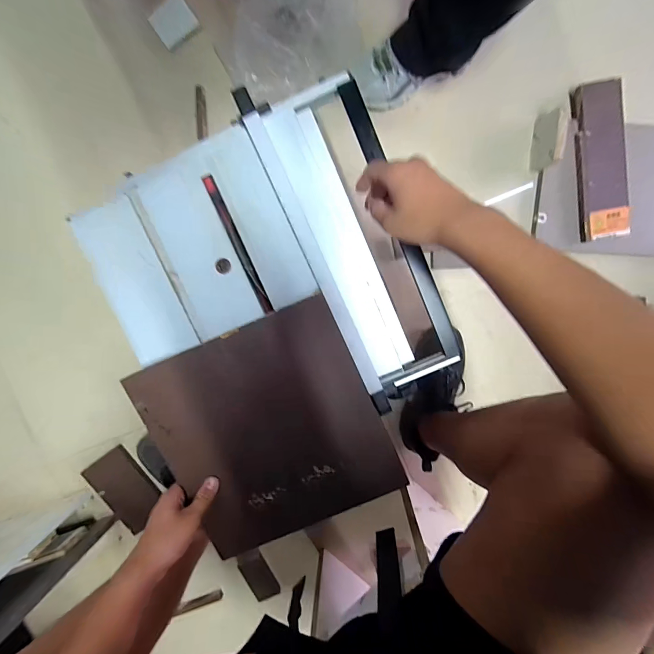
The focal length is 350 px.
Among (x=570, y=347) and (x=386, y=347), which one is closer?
(x=570, y=347)

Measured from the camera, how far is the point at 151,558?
408mm

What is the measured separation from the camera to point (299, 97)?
0.46 m

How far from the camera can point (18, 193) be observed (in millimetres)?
1071

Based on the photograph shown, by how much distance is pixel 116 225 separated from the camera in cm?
46.9

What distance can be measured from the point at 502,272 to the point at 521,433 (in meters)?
0.17

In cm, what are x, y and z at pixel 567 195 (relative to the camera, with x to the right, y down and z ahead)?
(49.3, -26.7, 69.2)

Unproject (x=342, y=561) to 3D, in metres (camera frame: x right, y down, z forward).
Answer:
(0.038, 0.574, 0.834)

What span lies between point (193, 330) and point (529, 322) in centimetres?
41.5

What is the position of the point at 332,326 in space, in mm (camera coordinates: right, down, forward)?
(8, 0, 454)

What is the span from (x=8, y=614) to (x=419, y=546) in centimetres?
74.2

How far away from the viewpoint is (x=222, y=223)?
47.5 centimetres

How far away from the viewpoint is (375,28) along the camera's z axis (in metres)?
0.76

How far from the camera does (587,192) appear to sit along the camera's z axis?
671 millimetres

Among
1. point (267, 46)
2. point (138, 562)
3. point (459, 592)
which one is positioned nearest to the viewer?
point (459, 592)

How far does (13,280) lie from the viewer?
1034 millimetres

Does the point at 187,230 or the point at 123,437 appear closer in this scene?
the point at 187,230

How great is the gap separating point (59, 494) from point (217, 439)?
27.02 inches

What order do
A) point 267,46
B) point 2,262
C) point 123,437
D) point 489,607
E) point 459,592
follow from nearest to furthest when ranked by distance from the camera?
point 489,607 → point 459,592 → point 267,46 → point 123,437 → point 2,262

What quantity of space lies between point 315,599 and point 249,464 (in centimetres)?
44.5

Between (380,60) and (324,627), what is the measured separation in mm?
1079

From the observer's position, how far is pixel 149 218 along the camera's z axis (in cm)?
47.3

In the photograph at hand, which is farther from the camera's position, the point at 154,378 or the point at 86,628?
the point at 154,378
